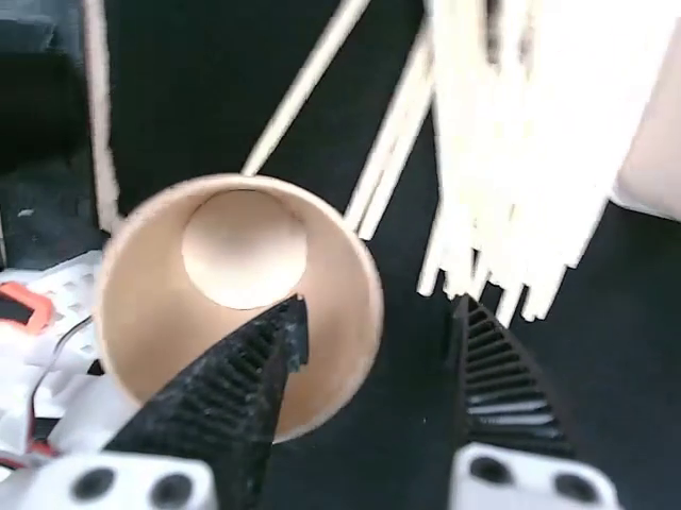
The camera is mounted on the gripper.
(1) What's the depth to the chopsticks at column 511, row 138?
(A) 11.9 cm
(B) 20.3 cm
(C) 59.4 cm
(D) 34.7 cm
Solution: B
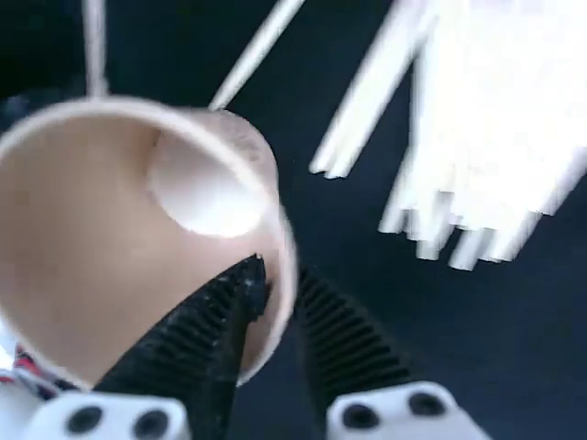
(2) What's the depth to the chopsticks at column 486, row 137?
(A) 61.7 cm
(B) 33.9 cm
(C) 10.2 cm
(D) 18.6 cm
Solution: D
